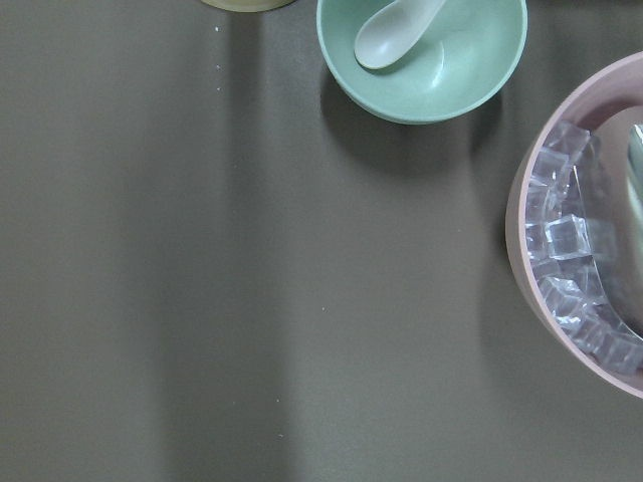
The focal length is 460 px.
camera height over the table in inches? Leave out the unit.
13.6
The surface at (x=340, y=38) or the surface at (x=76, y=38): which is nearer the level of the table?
surface at (x=76, y=38)
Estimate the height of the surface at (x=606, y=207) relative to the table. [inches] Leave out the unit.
2.3
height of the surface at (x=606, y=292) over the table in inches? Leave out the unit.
2.5
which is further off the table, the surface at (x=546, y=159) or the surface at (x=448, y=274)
surface at (x=546, y=159)
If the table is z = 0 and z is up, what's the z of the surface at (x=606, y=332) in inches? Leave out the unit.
2.5
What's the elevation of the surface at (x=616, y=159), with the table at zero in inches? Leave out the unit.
2.4
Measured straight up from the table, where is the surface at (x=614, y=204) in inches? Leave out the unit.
2.4
